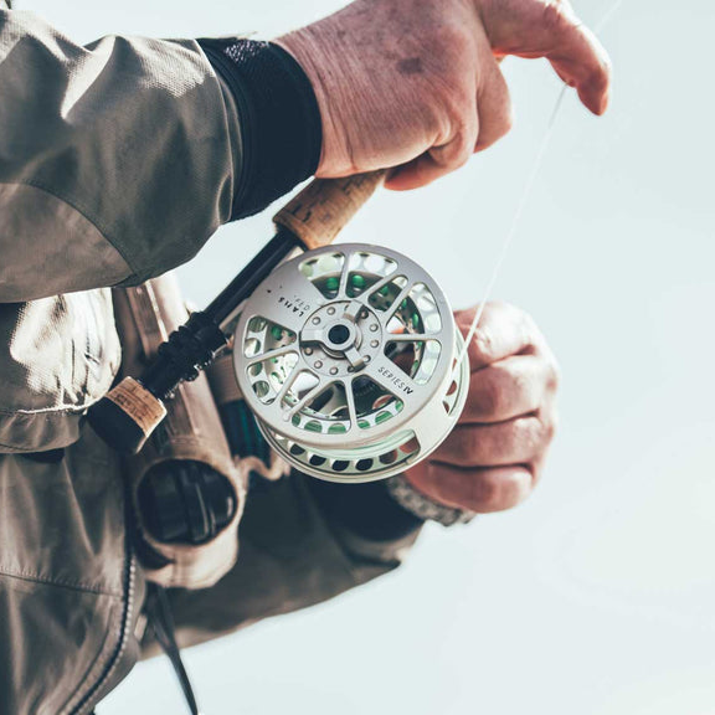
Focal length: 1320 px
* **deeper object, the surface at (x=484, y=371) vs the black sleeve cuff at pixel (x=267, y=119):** the surface at (x=484, y=371)
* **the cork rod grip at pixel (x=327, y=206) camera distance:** 57 centimeters
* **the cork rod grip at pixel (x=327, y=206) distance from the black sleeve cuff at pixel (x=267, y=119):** 6 centimeters
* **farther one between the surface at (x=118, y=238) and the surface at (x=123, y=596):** the surface at (x=123, y=596)
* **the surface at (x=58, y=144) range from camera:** 46 centimeters
